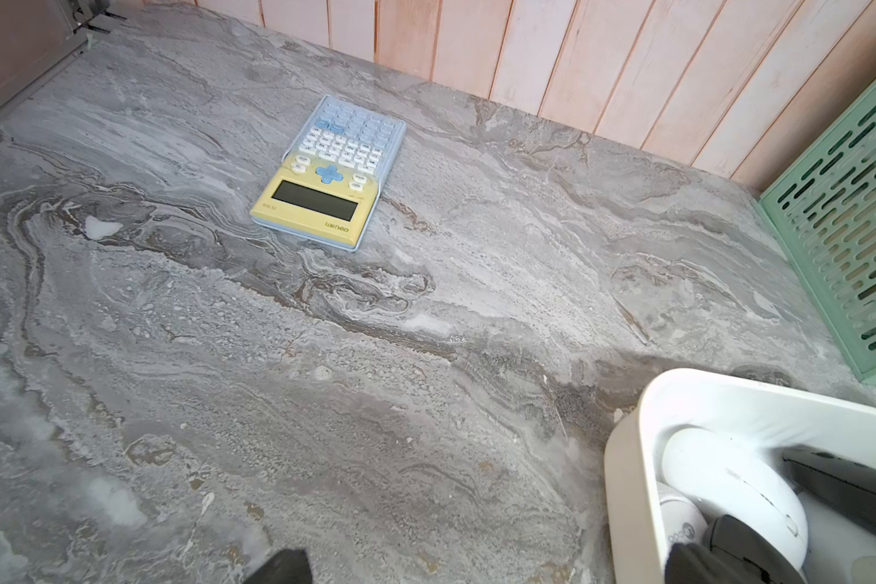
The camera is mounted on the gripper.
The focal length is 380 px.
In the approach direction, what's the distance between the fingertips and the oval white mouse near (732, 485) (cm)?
12.4 centimetres
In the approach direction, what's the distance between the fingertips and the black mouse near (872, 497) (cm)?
11.5 centimetres
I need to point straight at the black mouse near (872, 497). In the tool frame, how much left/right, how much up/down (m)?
Right 0.249 metres; down 0.106 metres
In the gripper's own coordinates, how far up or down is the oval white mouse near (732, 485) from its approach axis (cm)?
Down 10.5 centimetres
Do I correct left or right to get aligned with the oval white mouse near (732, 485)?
Right
